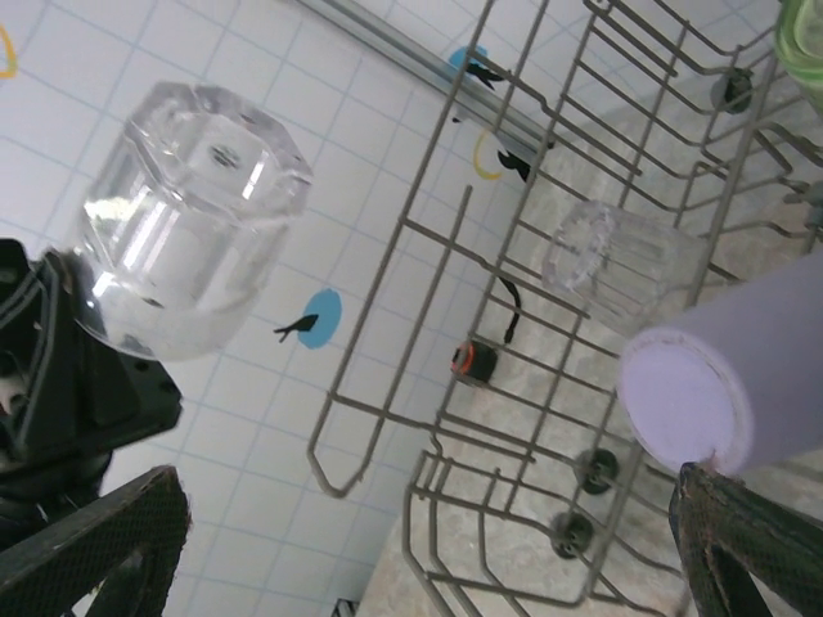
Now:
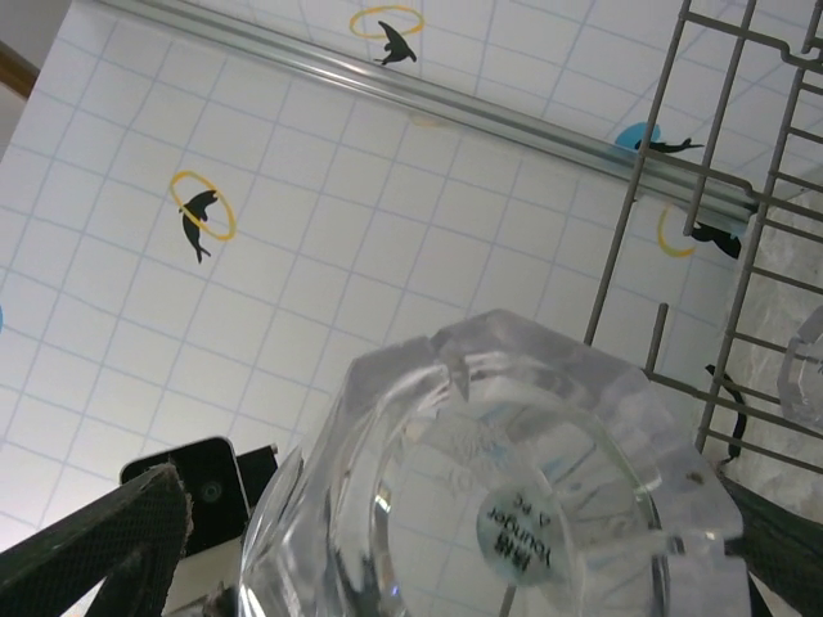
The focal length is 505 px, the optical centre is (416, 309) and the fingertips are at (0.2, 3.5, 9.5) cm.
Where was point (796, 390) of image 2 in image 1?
[553, 267]
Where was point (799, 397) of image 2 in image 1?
[554, 272]
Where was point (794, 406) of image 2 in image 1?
[550, 278]
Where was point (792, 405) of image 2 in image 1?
[549, 278]
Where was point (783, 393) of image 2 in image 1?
[544, 270]
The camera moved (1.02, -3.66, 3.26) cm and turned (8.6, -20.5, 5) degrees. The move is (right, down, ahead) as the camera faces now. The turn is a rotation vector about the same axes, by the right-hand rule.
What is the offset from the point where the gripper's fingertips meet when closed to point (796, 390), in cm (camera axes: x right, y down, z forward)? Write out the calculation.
In image 1: (553, 267)
Lens distortion: small
Without the rotation = (553, 267) rotated by (-8.6, 20.5, -5) degrees = (776, 320)
Parallax in y = 320 − 390 = -70 px
Pixels from centre = 320 − 309 = 11 px
Depth = (focal length × move down − pixels from centre × move ahead) ÷ parallax = (505 × (-3.66) − 11 × 3.26) ÷ (-70) = (-1848.3 − 35.86) ÷ (-70) = -1884.16 ÷ (-70) = 26.9 cm
Right of the camera ≈ 20.5 cm
Down from the camera ≈ 4.4 cm
Offset = (right, down, depth) − fingertips = (20.5, 4.4, 26.9) − (0.2, 3.5, 9.5) = (20.3, 0.9, 17.4) cm
Between the fingers? no
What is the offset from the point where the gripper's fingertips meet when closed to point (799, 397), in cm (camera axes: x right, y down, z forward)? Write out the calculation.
In image 1: (554, 272)
Lens distortion: small
Without the rotation = (554, 272) rotated by (-8.6, 20.5, -5) degrees = (778, 326)
Parallax in y = 326 − 397 = -71 px
Pixels from centre = 326 − 309 = 17 px
Depth = (focal length × move down − pixels from centre × move ahead) ÷ parallax = (505 × (-3.66) − 17 × 3.26) ÷ (-71) = (-1848.3 − 55.42) ÷ (-71) = -1903.72 ÷ (-71) = 26.8 cm
Right of the camera ≈ 20.6 cm
Down from the camera ≈ 4.8 cm
Offset = (right, down, depth) − fingertips = (20.6, 4.8, 26.8) − (0.2, 3.5, 9.5) = (20.4, 1.3, 17.3) cm
Between the fingers? no
